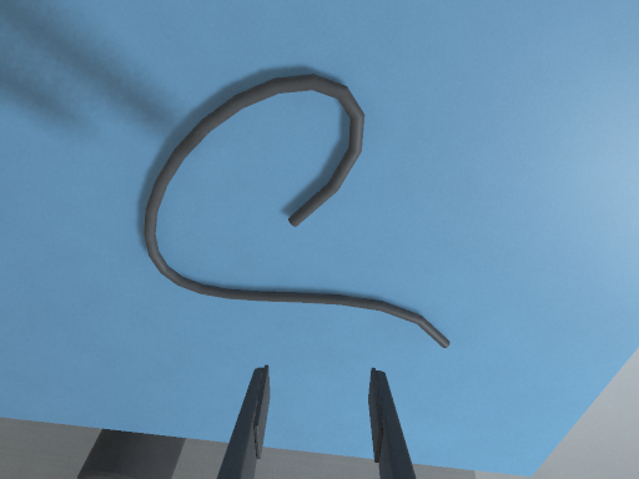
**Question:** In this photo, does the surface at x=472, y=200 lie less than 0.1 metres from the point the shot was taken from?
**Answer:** no

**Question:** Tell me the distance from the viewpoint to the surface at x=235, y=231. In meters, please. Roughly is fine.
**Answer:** 0.19

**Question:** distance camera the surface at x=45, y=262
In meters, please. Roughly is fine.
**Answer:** 0.22

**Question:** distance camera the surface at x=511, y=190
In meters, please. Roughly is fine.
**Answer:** 0.16

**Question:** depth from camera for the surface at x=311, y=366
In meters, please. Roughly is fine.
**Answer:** 0.26

